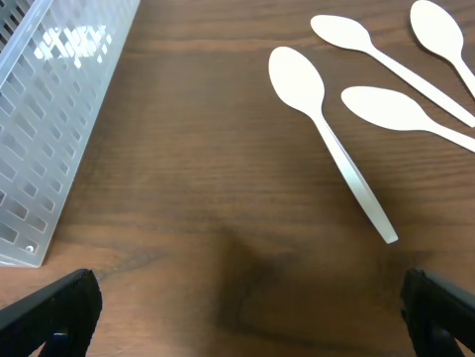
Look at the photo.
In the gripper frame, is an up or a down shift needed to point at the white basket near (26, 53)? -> up
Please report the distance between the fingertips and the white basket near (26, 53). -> 17.9 cm
